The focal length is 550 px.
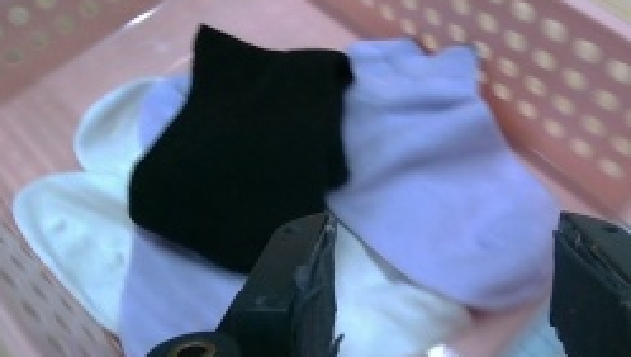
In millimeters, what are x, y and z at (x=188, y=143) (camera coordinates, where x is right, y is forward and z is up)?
(-51, 241, 14)

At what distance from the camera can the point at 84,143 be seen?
0.878 feet

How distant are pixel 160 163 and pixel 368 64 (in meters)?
0.11

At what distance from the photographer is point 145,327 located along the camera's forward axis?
0.730ft

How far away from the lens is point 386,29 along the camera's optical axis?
291mm

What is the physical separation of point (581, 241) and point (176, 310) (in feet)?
0.59

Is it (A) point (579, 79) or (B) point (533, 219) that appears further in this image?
(B) point (533, 219)

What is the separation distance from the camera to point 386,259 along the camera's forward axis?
0.736 ft

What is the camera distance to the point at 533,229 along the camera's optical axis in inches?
8.88

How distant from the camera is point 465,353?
0.691 feet

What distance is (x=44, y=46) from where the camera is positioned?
0.31m

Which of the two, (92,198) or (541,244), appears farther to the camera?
(92,198)

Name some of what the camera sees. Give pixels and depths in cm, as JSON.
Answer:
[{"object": "black sock", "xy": [242, 143], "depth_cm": 23.3}, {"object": "lilac sock", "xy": [432, 181], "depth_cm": 23.9}]

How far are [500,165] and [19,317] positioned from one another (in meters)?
0.19

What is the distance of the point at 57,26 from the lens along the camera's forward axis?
0.31m

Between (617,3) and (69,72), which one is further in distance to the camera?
(69,72)

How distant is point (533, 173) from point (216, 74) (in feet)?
0.52

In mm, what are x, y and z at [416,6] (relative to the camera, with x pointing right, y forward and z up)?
(48, 261, 80)
